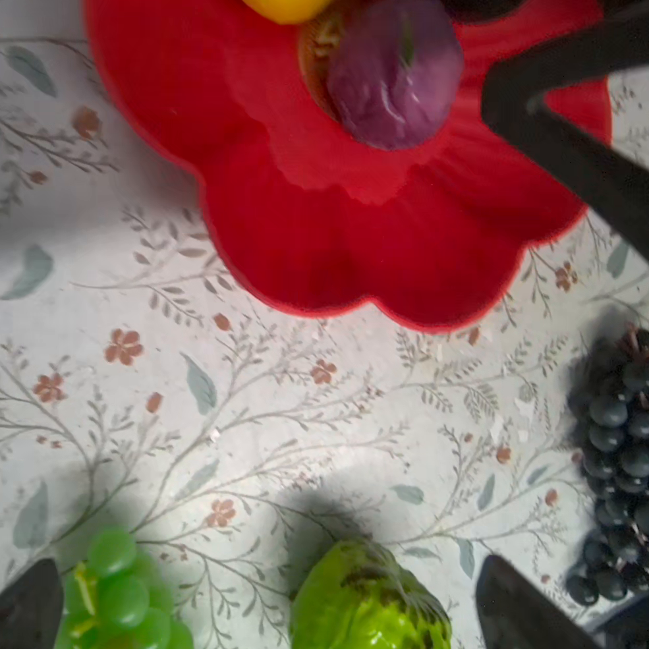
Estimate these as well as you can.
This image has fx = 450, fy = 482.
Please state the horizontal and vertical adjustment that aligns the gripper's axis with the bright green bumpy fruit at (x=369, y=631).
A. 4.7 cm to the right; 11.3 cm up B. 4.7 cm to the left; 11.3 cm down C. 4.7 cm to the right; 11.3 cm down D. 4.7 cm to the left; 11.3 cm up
C
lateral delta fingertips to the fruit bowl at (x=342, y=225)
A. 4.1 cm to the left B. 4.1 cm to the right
B
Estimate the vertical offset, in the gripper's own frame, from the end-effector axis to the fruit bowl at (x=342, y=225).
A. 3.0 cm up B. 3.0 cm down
A
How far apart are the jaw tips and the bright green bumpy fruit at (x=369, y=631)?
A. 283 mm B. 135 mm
B
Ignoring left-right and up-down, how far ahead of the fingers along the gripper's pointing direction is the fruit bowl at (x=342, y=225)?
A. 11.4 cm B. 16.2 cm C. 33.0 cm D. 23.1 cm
B
